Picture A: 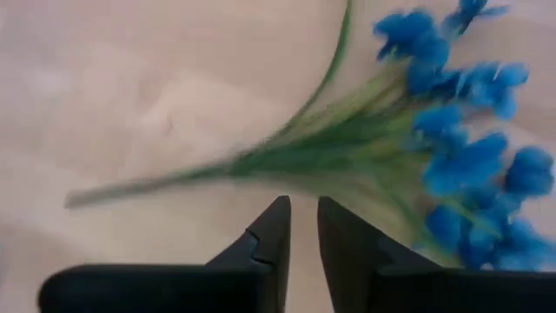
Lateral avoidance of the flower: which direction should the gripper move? Left
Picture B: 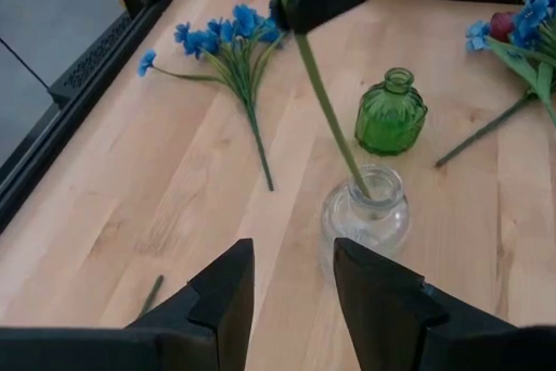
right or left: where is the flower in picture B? Right
